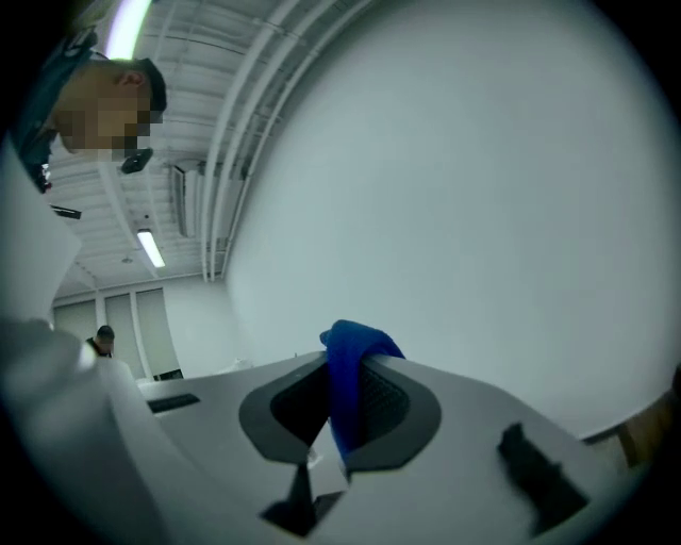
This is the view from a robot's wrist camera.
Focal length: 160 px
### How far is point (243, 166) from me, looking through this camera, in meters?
1.369 meters.

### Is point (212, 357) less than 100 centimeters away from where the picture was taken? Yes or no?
No.

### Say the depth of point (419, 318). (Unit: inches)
21.1 inches.

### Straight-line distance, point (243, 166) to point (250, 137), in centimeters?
39.6 centimeters.

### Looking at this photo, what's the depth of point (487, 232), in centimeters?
36.0 centimeters.

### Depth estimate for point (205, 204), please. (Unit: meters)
1.408 meters.

